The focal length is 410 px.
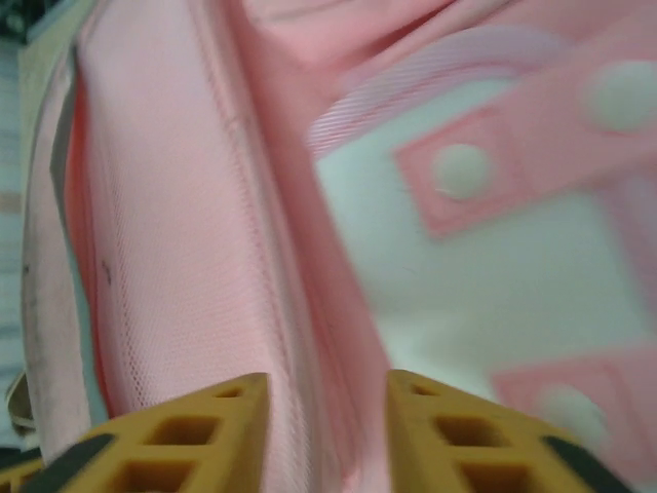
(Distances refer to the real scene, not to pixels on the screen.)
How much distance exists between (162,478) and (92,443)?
12 mm

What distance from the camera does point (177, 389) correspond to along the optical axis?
16.2 centimetres

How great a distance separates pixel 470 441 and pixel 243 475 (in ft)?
0.133

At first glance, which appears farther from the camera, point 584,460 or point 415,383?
point 415,383

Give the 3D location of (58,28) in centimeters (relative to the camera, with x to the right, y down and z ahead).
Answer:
(-36.0, -29.0, 53.9)

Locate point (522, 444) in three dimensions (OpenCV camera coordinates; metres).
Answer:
(0.030, 0.031, 0.061)

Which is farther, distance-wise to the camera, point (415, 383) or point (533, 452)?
point (415, 383)

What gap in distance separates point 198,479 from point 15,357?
86.5 cm

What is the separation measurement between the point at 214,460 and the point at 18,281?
837 mm

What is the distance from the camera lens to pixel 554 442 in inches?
2.45

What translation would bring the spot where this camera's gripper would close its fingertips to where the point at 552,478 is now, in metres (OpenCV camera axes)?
(0.030, -0.002, -0.040)

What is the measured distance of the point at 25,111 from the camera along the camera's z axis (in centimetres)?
64.0

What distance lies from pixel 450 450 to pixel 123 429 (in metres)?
0.052

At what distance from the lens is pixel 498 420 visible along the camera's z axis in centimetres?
6.9

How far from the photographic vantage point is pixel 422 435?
0.211ft

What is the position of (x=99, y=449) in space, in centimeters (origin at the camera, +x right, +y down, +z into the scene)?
(-3.4, 3.1, 6.1)

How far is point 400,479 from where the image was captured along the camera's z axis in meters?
0.073

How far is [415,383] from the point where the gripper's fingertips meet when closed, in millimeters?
21

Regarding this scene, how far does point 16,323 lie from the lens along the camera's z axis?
70.9 cm

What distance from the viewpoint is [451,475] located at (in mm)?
55

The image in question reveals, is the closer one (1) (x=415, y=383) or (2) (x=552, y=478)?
(2) (x=552, y=478)

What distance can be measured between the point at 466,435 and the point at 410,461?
0.57 inches

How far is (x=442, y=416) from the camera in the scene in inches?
2.81
